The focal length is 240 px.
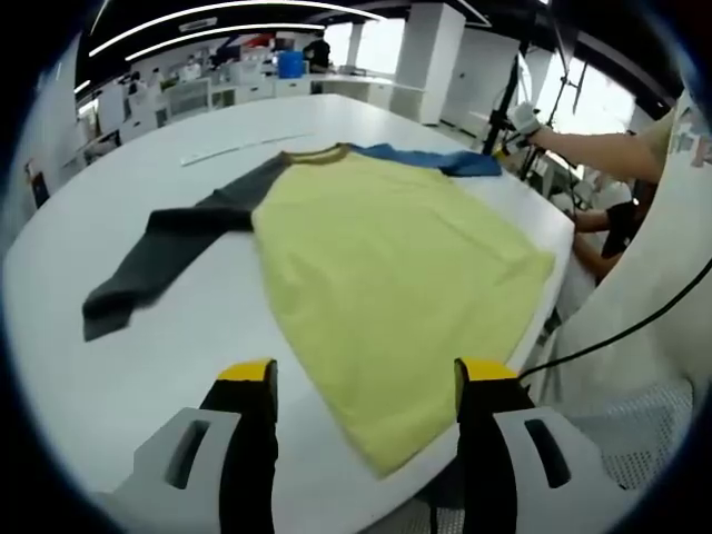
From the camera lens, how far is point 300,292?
0.648 feet

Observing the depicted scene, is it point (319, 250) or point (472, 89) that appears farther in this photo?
point (472, 89)

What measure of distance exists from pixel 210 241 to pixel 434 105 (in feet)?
15.364

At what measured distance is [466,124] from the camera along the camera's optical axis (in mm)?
3945

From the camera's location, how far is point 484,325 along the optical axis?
0.205 metres

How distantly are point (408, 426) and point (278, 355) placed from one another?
0.110 meters

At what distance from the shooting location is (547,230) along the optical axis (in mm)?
368

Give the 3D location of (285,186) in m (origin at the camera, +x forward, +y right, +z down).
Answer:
(0.301, -0.110, -0.105)

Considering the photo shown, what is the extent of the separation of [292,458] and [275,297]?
0.432ft

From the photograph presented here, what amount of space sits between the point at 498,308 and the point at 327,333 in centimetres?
17.7

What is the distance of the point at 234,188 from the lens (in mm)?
288

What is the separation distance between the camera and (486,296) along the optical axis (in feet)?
0.752

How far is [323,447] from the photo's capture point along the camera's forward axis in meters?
0.121

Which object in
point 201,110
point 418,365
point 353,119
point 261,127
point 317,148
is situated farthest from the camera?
point 201,110

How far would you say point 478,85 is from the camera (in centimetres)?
327.5

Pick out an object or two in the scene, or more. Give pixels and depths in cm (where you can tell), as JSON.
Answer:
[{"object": "white table", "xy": [145, 356]}, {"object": "soft knit long-sleeved shirt", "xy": [383, 263], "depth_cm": 23.7}, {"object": "charcoal-grey sleeve", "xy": [168, 249], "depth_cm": 20.1}, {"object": "blue sleeve", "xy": [427, 159], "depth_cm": 44.1}]

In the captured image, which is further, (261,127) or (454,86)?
(454,86)

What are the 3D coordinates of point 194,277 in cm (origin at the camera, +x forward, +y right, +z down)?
(19.0, -17.0, 1.5)
